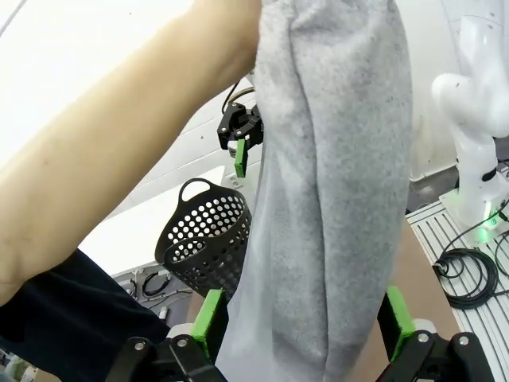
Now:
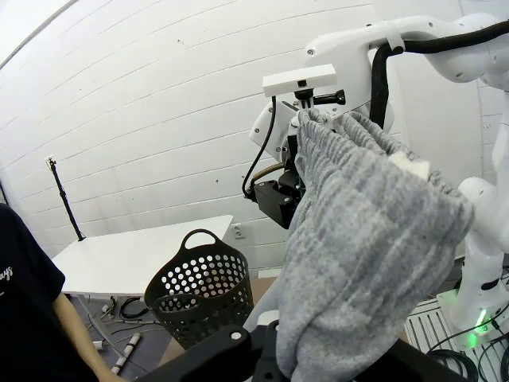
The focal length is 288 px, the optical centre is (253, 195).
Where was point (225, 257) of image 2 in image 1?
[223, 199]
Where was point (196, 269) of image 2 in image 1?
[198, 219]
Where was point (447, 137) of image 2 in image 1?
[419, 47]
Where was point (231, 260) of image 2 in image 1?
[229, 201]
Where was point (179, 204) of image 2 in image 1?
[171, 170]
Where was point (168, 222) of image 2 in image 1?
[165, 190]
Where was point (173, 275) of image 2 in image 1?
[178, 230]
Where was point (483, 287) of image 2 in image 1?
[483, 179]
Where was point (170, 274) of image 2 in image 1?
[175, 229]
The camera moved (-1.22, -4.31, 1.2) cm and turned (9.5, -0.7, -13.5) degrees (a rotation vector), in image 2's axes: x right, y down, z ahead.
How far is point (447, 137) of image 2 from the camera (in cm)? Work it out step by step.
Same point in image 1: (419, 47)
Lens distortion: too large to triangulate
Depth by eye ≈ 142.9 cm
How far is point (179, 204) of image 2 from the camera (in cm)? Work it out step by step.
Same point in image 1: (171, 170)
Lens distortion: small
With the camera's turn undone = (171, 170) rotated by (-9.5, 0.7, 13.5) degrees = (178, 200)
Disparity in y = 200 − 204 = -4 px, too small to triangulate
Depth by eye ≈ 187.4 cm
